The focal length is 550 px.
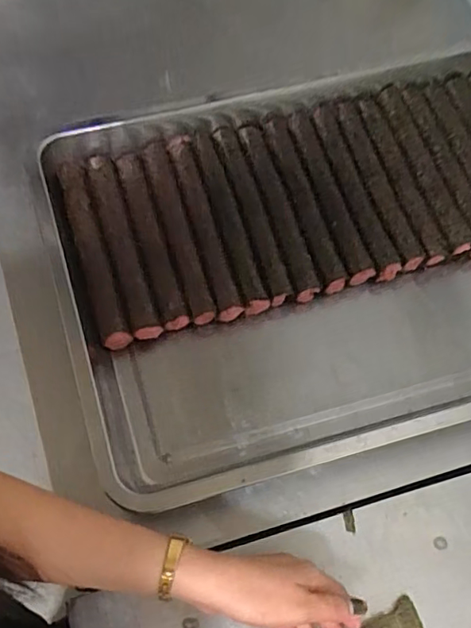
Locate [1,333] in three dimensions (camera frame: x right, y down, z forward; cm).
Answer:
(-61.6, 6.5, 147.3)

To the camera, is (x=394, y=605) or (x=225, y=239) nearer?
(x=394, y=605)

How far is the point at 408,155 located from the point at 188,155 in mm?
221

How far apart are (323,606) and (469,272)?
0.378 metres

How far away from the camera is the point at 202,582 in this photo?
327mm

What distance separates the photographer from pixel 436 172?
586mm

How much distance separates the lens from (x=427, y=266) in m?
0.563

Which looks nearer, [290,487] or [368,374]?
[290,487]

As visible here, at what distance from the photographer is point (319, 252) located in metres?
0.557

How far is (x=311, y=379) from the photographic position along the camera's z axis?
0.512 m

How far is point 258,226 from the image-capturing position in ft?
1.879

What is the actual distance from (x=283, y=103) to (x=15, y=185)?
28.4cm

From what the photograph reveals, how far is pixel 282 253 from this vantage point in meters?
0.561

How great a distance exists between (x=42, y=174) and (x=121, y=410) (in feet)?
0.814

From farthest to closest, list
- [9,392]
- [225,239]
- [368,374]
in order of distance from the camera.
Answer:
[9,392], [225,239], [368,374]

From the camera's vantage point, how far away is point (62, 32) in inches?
33.34

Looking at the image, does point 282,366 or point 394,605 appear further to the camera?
point 282,366

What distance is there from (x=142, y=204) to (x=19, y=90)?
31.5cm

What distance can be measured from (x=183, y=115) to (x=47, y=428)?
13.50 inches

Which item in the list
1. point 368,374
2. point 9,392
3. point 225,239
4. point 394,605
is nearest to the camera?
point 394,605

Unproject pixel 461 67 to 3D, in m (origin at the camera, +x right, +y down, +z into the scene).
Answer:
(0.239, -0.249, 0.647)

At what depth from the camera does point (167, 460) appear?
0.468 meters

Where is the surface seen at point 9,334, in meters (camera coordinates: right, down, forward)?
(-0.590, 0.067, 1.461)
